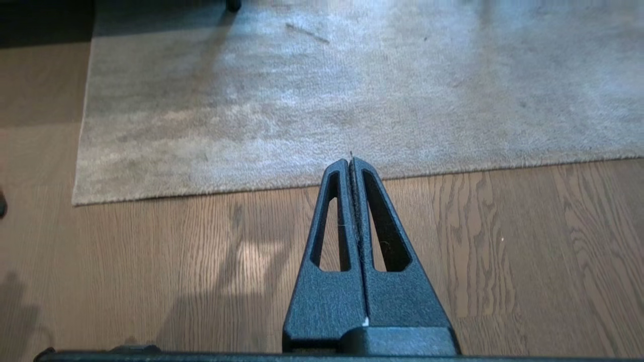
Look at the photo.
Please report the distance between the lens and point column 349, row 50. Somewhere near 72.4 cm.
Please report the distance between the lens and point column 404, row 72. Somewhere near 70.5 cm.
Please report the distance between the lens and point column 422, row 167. Somewhere near 64.8 cm.
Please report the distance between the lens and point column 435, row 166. Somewhere near 64.8 cm.
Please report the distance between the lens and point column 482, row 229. Somewhere near 61.8 cm.
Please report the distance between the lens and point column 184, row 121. Somewhere near 68.8 cm.
